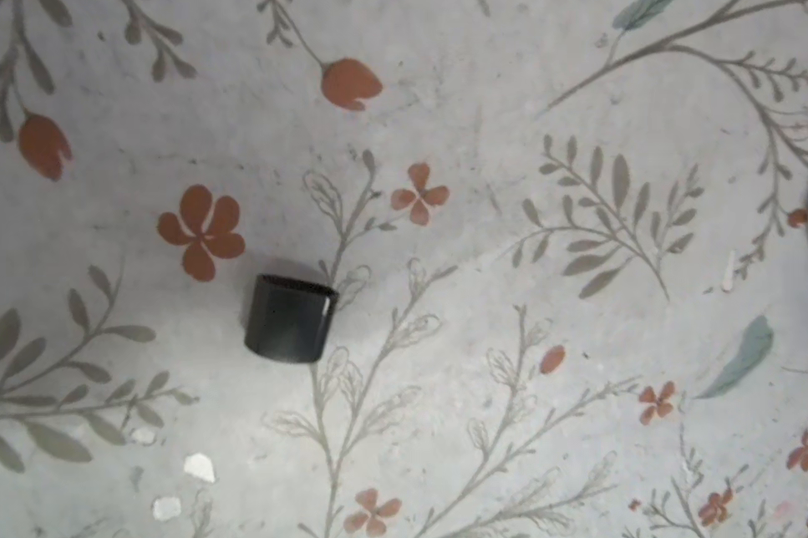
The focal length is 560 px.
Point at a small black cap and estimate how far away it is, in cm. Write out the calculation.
Position in the image: (290, 317)
Endpoints: (280, 362), (298, 278)
Size in pixels = √((298 − 280)² + (362 − 278)²) = 86 px
Real size ≈ 1.7 cm
Depth = focal length × real size ÷ size in pixels = 560 × 1.7 ÷ 86 = 11.1 cm
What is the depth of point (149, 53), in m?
0.10
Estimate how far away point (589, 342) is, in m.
0.15
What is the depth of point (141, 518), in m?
0.13
